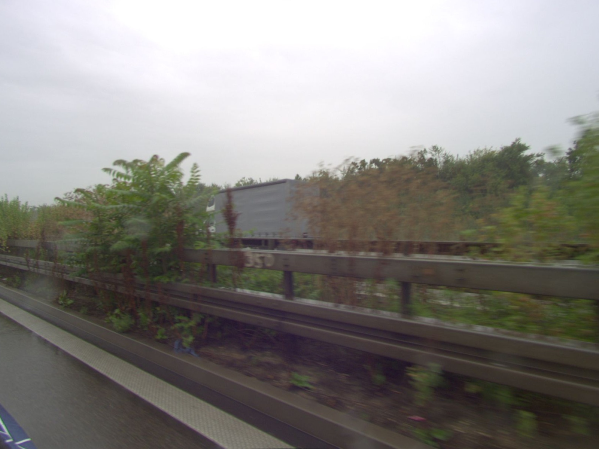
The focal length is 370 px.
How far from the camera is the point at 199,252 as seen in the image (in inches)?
182

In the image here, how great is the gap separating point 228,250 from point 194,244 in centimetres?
104

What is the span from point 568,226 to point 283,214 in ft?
10.7

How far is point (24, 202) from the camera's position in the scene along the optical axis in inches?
472

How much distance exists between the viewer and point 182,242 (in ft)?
15.9

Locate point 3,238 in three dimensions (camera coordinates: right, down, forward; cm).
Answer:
(-850, 39, 1049)

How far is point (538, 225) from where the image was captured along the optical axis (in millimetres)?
4008

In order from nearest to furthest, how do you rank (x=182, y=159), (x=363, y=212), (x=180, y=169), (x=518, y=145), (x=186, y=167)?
1. (x=363, y=212)
2. (x=180, y=169)
3. (x=182, y=159)
4. (x=186, y=167)
5. (x=518, y=145)

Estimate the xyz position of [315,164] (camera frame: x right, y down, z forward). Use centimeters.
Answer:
(21, -78, 497)

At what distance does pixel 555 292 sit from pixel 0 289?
35.8 ft

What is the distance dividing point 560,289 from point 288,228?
3511mm

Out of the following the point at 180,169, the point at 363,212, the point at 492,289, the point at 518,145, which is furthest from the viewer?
the point at 518,145

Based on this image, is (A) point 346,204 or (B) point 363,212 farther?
(A) point 346,204

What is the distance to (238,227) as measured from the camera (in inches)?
197

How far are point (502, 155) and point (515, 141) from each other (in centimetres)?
114

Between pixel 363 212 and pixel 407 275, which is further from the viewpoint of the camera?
pixel 363 212

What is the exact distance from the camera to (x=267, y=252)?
13.4ft

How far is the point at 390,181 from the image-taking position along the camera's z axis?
377 centimetres

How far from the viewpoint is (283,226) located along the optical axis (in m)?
5.28

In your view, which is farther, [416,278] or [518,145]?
[518,145]

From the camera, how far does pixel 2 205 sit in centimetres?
1299

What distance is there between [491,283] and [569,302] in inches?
17.6

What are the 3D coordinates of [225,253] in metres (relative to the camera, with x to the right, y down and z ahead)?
(-0.85, 0.31, 4.21)
